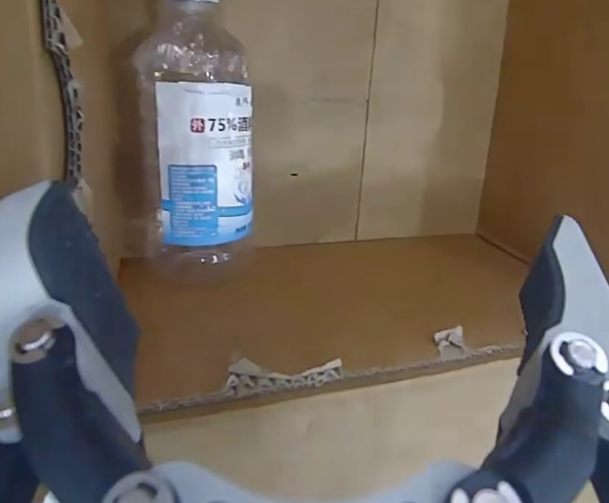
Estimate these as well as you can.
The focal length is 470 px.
Of the bottle at (196, 139) and the spot at pixel (330, 283), which sits deeper in the scene?
A) the bottle at (196, 139) B) the spot at pixel (330, 283)
B)

what is distance of the spot at pixel (100, 413) to the camera
A) 12 centimeters B) 8 centimeters C) 5 centimeters
B)

how far away is the spot at pixel (575, 357) from the camera in this shot
A) 5 centimeters B) 20 centimeters C) 13 centimeters D) 8 centimeters
D)

Say the depth of the spot at pixel (311, 494).
A) 11 centimeters B) 45 centimeters C) 88 centimeters D) 22 centimeters
D)

Which one's nearer, the spot at pixel (95, 328) or the spot at pixel (225, 378)?
A) the spot at pixel (95, 328) B) the spot at pixel (225, 378)
A)

Compute the depth of the spot at pixel (520, 425) in camera coordinates.
A) 8 centimeters B) 4 centimeters C) 13 centimeters D) 3 centimeters
A)

